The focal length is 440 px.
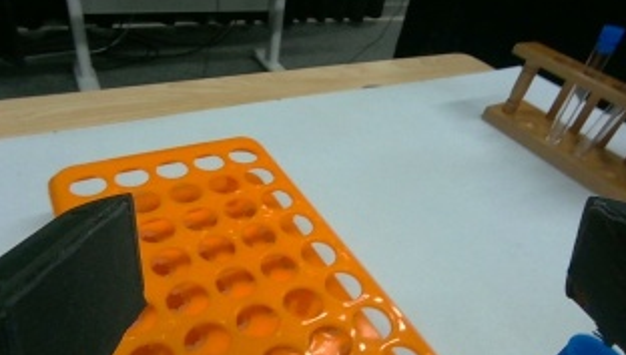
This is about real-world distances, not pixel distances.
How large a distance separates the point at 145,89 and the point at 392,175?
0.884 ft

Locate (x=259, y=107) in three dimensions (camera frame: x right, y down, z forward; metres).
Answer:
(-0.051, -0.067, 0.422)

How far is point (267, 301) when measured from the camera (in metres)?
0.19

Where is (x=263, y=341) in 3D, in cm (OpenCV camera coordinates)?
(-2.0, 6.7, 17.4)

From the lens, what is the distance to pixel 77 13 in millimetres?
1446

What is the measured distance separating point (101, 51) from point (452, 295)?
75.01 inches

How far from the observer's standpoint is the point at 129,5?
1561mm

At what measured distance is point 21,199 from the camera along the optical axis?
0.28 metres

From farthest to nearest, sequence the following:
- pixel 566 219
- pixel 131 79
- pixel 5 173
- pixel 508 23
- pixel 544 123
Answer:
1. pixel 131 79
2. pixel 508 23
3. pixel 544 123
4. pixel 566 219
5. pixel 5 173

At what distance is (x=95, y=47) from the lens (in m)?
1.82

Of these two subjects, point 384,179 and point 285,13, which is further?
point 285,13

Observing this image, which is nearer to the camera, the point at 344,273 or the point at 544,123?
the point at 344,273

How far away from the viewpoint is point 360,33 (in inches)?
98.86

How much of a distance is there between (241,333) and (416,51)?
4.985 ft

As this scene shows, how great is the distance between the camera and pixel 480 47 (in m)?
1.31

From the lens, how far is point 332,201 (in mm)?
329

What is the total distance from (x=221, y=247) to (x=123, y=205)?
13.7 centimetres

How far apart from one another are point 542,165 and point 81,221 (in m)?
0.44

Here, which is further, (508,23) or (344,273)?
(508,23)

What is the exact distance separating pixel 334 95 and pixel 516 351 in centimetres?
30.6

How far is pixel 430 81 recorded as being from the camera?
1.775 ft

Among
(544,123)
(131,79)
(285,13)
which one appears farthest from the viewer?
(285,13)

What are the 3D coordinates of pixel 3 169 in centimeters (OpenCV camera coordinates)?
(-21.3, -0.5, 29.8)
